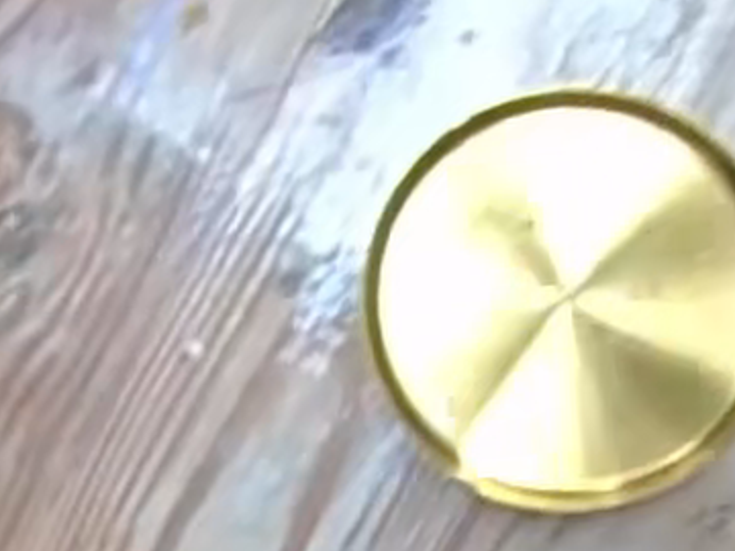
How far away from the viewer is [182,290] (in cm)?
56.7

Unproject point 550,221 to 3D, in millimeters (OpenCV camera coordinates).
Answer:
(64, -19, 558)

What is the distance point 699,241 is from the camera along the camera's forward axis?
551 millimetres

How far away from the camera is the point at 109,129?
1.864ft

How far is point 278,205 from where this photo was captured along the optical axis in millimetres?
562

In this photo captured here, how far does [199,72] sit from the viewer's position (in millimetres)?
566

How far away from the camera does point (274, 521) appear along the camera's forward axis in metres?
0.565

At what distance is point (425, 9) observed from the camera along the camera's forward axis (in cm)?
55.8

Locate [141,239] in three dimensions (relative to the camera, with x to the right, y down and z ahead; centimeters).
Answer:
(-8.2, -1.3, 56.8)

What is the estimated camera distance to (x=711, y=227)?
0.551 metres

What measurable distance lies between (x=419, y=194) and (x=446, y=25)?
59mm

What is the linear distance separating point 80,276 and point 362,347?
106 mm

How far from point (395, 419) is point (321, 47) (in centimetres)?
13.4

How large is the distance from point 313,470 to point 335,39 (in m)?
0.153

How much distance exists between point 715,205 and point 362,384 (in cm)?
13.7

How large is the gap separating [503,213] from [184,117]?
11.9 centimetres

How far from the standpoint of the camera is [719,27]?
21.65 inches

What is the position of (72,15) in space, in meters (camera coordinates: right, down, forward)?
(-0.106, -0.093, 0.569)
